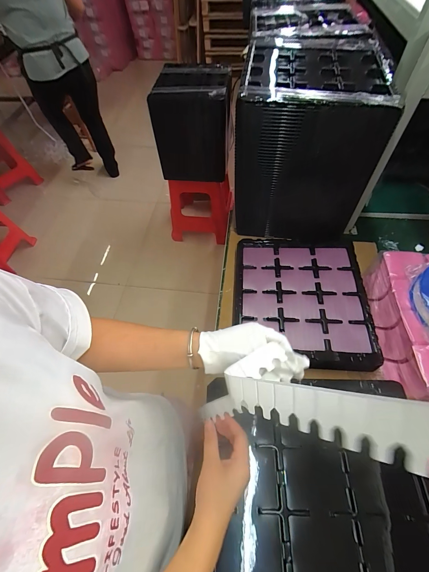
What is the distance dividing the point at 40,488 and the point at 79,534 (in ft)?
0.16

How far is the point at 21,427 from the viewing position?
0.19 meters

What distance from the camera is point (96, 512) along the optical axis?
0.22 metres

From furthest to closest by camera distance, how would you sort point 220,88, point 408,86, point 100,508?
point 220,88
point 408,86
point 100,508

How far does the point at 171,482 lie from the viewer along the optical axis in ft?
1.31

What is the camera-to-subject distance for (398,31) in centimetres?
103.4

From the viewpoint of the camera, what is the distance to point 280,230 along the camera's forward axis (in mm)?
917

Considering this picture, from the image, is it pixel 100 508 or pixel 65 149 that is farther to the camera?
pixel 65 149

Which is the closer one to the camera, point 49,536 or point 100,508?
point 49,536

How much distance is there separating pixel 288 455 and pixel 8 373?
1.327ft

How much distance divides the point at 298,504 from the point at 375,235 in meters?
0.76

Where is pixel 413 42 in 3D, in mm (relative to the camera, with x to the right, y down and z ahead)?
(452, -553, 607)

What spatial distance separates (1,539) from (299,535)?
0.38 m

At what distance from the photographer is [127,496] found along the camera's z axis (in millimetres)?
265

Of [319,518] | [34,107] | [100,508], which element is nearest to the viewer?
[100,508]

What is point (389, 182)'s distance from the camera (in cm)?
97.7

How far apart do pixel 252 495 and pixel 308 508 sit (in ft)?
0.27

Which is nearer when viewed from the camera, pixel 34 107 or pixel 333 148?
pixel 333 148

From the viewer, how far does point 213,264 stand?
1941 mm

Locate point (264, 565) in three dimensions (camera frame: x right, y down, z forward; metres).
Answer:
(0.068, 0.380, 0.364)

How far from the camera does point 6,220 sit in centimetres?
158.4

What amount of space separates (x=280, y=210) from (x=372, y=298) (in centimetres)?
37.9

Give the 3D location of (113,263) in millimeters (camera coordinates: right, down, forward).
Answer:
(-910, -200, 2415)
